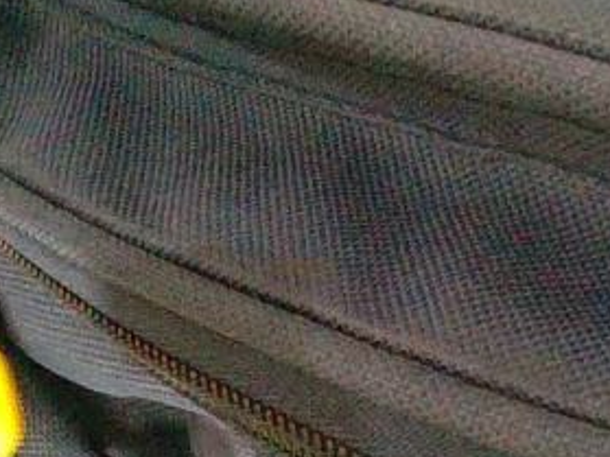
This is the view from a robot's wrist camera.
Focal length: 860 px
Q: What is the distance between the camera and the spot at x=252, y=449?
a: 4.1 inches
b: 8.0 inches
A: a
Q: How much distance separates the camera from the spot at x=567, y=423?
a: 17.7 inches
b: 3.2 inches
c: 5.6 inches
d: 9.9 inches
A: b
Q: What's the camera's distance to the spot at x=156, y=329?
a: 4.3 inches
b: 7.3 inches
A: a
Q: how far away is the spot at x=156, y=329 from the spot at x=576, y=7
a: 2.4 inches
b: 1.4 inches
A: a
